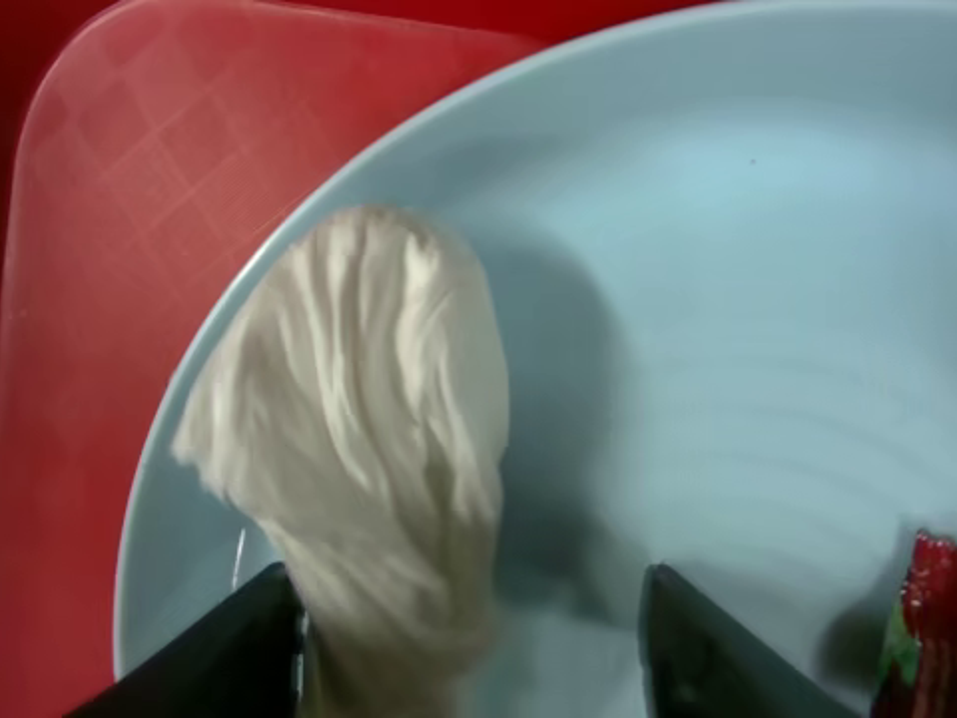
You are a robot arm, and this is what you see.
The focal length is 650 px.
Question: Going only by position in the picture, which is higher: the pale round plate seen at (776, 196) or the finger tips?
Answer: the pale round plate seen at (776, 196)

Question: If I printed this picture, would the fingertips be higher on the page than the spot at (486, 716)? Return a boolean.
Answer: true

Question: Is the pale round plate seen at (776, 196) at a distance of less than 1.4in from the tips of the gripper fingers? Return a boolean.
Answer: false

